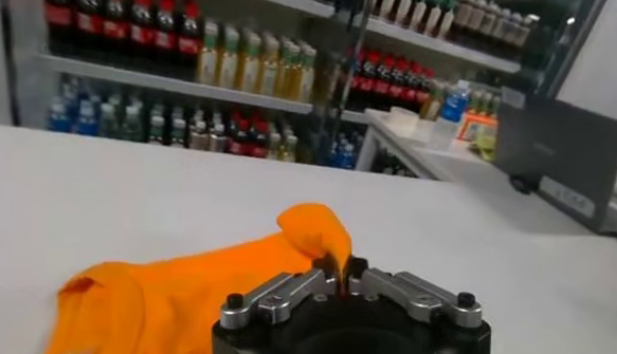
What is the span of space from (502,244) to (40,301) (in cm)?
61.3

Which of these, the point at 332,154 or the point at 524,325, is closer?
the point at 524,325

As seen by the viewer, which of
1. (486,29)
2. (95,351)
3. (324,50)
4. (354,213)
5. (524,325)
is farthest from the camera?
(486,29)

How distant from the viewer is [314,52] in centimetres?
127.8

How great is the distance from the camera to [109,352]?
248 millimetres

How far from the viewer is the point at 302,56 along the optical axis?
1281 mm

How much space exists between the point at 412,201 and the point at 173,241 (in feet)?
1.378

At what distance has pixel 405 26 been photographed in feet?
4.483

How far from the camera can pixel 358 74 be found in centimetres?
137.5

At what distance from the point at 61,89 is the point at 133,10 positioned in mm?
437

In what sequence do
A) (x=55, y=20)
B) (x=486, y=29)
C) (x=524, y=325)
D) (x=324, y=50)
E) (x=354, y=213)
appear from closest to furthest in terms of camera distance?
1. (x=524, y=325)
2. (x=354, y=213)
3. (x=55, y=20)
4. (x=324, y=50)
5. (x=486, y=29)

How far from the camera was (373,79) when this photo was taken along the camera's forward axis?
140.3 centimetres

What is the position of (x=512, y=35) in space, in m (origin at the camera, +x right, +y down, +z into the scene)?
(0.900, -0.624, 1.504)

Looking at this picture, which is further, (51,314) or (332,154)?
(332,154)

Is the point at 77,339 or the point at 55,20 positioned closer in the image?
the point at 77,339

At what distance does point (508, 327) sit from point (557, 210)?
1.833ft

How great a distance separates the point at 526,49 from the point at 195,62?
4.724 ft

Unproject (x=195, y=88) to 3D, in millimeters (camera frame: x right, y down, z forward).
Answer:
(-380, -298, 1184)

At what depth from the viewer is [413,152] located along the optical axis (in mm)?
973

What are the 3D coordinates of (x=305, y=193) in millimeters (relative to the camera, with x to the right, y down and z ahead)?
(-5, 27, 552)

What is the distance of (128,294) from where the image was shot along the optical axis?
0.282m

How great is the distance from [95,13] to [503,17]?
1519mm

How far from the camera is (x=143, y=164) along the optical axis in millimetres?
505
